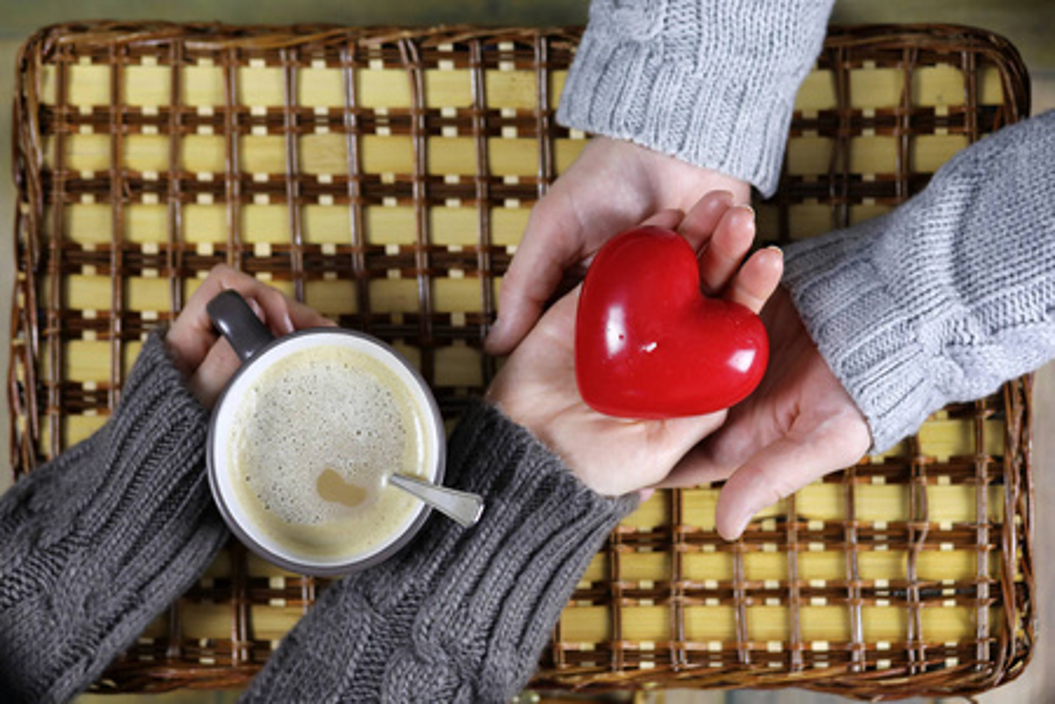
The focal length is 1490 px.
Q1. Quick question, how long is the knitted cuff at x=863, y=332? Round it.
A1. about 9 centimeters

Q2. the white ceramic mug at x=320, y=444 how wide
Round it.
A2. about 11 centimeters

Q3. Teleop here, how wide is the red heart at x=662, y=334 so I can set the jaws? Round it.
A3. about 8 centimeters

